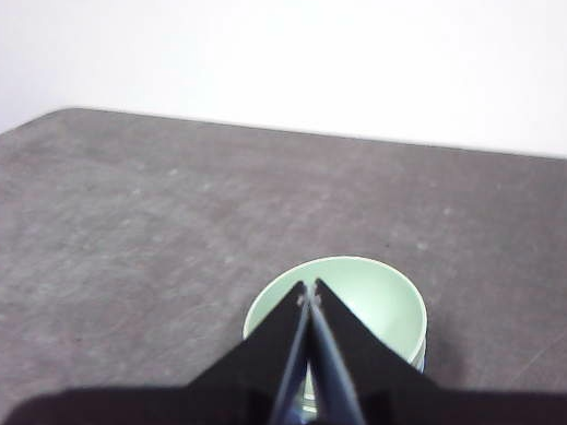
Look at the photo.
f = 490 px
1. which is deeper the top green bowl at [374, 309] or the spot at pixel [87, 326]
spot at pixel [87, 326]
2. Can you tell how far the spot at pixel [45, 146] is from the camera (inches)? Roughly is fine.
36
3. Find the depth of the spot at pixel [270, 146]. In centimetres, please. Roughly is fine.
83
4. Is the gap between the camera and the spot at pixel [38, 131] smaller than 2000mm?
Yes.
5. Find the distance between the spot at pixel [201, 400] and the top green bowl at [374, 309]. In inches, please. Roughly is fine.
15
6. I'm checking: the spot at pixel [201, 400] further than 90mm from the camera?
No.
